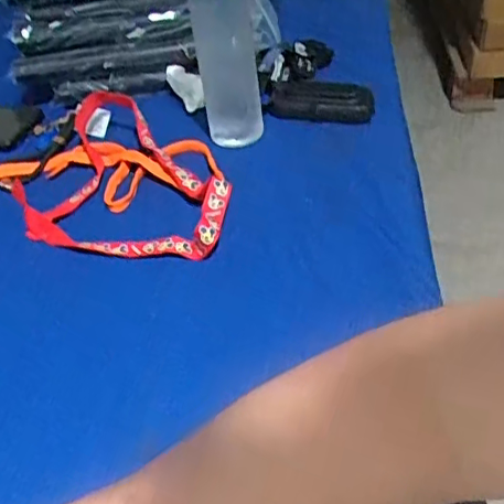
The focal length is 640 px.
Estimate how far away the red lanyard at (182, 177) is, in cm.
62.3
